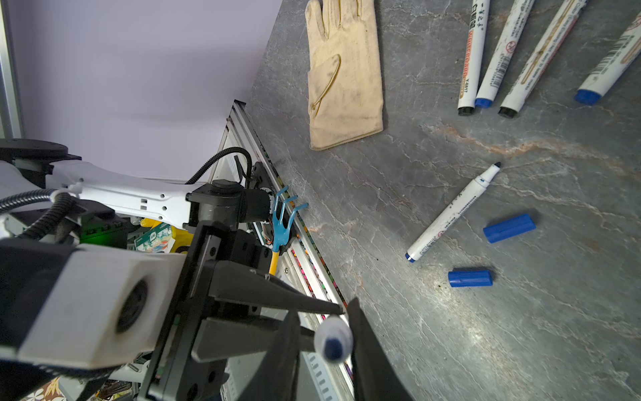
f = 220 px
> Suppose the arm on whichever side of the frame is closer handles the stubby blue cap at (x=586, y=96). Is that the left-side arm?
no
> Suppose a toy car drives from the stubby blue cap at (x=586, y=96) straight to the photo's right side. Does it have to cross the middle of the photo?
no
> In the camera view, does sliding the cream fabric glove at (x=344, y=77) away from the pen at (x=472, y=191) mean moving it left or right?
left
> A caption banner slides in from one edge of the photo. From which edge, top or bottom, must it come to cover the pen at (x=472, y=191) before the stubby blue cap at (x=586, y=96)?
bottom
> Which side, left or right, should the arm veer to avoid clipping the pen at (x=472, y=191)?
left
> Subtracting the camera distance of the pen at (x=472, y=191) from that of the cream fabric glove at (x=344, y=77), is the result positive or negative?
positive
